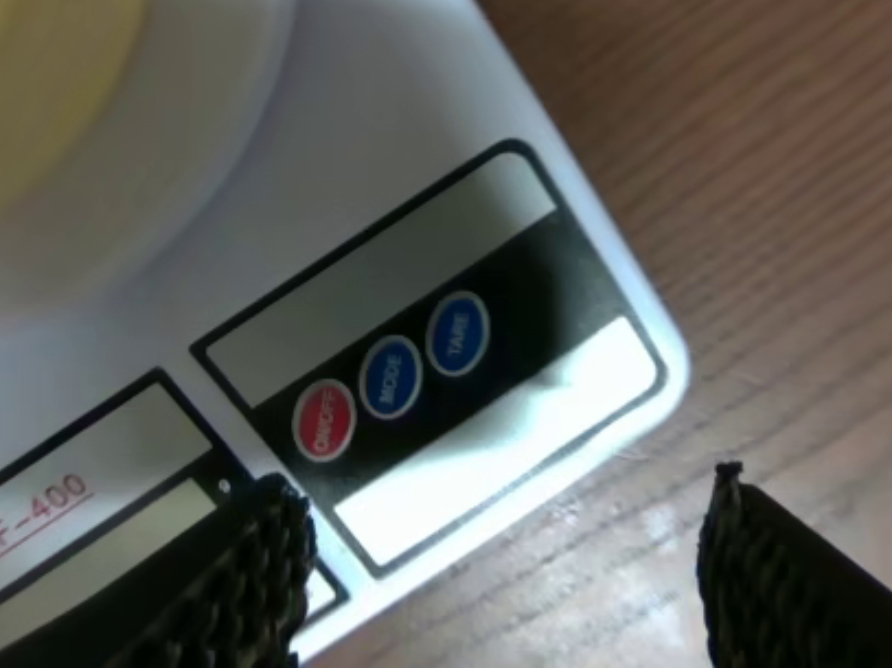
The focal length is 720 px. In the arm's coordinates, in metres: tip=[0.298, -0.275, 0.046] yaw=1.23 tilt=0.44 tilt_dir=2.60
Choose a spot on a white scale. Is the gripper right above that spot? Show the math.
White scale: pixel (316, 292)
Spot straight below the gripper: (490, 451)
Offset right in the image ≈ -0.031 m
Offset up in the image ≈ 0.029 m
Image right, in the arm's axes = (cos(yaw), sin(yaw)) = (cos(1.23), sin(1.23)) = (0.334, 0.942)
Image up, in the arm's axes = (-sin(yaw), cos(yaw)) = (-0.942, 0.334)
Move = offset right × image right + offset up × image up = -0.031 × (0.334, 0.942) + 0.029 × (-0.942, 0.334) = (-0.038, -0.020) m
Target = tip + move = (0.298, -0.275) + (-0.038, -0.020) = (0.260, -0.295) m
Distance to move = √((-0.038)² + (-0.020)²) = 0.043 m
Lined up (within 0.02 m)? 0.043 ≥ 0.02, so no
